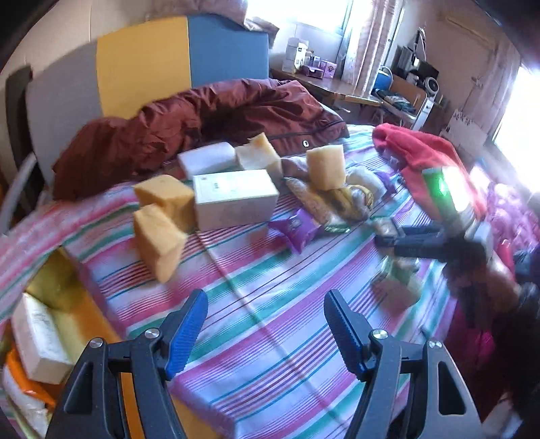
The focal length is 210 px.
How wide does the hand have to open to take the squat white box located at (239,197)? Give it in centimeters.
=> 6.8 centimeters
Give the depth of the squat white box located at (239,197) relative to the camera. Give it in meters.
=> 0.228 meters
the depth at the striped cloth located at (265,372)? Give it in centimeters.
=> 16.5 centimeters
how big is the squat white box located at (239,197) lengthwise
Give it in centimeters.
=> 9.6 centimeters
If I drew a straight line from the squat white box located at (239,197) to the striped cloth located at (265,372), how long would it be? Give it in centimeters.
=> 18.5 centimeters
